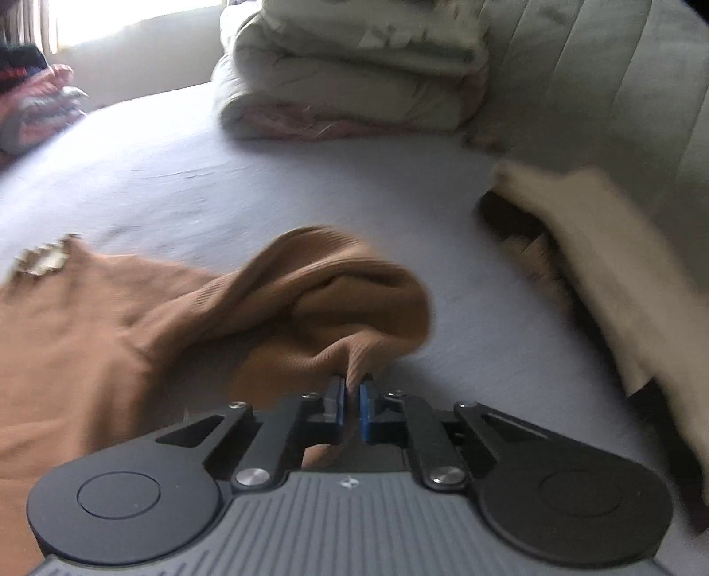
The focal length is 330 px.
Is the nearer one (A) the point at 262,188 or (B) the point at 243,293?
(B) the point at 243,293

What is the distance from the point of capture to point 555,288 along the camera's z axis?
241 millimetres

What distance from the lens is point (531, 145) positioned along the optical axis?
49.2 centimetres

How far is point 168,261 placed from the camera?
247mm

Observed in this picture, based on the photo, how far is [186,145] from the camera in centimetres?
47.5

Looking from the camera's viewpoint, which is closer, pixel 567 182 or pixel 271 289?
pixel 271 289

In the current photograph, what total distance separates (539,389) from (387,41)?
495 millimetres

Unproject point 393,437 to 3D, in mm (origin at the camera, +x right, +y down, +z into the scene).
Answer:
(13, 40, 89)

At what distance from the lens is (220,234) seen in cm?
29.1

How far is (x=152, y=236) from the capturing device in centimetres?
28.7

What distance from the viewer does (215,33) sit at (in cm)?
146.0

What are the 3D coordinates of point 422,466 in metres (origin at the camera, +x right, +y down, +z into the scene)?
(0.015, 0.034, 0.060)

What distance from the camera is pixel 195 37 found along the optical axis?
4.718 feet

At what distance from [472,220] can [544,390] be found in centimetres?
20.9

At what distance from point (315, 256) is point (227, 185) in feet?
0.847

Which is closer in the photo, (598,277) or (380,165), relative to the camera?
(598,277)

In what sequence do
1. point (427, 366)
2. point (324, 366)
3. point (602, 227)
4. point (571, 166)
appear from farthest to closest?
point (571, 166) > point (602, 227) > point (427, 366) > point (324, 366)

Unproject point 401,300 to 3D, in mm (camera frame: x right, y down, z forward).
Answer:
(24, 0, 153)

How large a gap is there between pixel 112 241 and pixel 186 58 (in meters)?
2.115

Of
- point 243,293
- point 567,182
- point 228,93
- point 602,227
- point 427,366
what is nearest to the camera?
point 243,293

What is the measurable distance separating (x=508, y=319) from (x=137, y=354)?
0.856ft

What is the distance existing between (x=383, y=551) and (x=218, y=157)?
19.99 inches

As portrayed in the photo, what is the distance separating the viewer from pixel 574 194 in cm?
28.0
